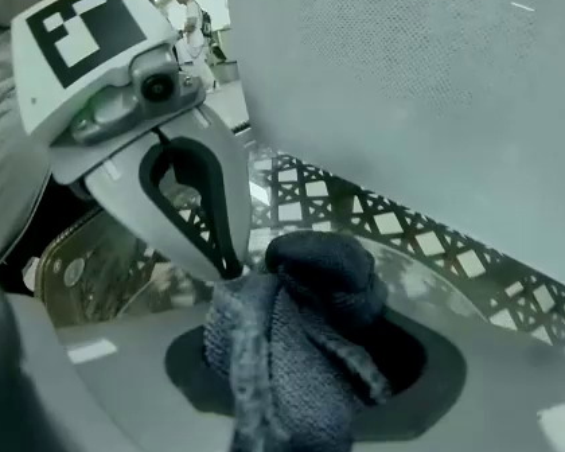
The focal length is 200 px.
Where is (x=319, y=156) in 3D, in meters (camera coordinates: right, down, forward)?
(0.034, -0.066, 0.182)

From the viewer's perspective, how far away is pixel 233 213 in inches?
4.81

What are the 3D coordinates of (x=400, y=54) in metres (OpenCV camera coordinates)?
(0.062, -0.093, 0.074)

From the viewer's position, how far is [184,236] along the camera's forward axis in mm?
109

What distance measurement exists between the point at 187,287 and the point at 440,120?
21.0cm

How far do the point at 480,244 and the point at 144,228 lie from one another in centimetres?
25.2

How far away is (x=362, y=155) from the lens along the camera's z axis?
5.66 inches

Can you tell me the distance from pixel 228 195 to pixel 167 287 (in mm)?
101

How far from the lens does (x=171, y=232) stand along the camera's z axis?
10.7 cm

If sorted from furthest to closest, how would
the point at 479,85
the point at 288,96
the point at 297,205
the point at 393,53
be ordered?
the point at 297,205
the point at 288,96
the point at 393,53
the point at 479,85

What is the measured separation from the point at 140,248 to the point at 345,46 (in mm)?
246

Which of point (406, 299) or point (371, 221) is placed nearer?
point (406, 299)

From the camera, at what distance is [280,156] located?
0.25m

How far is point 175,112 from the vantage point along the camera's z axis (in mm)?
115

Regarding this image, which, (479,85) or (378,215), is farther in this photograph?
(378,215)

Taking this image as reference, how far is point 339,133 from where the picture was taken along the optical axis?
0.15 metres

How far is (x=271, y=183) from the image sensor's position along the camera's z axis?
225mm
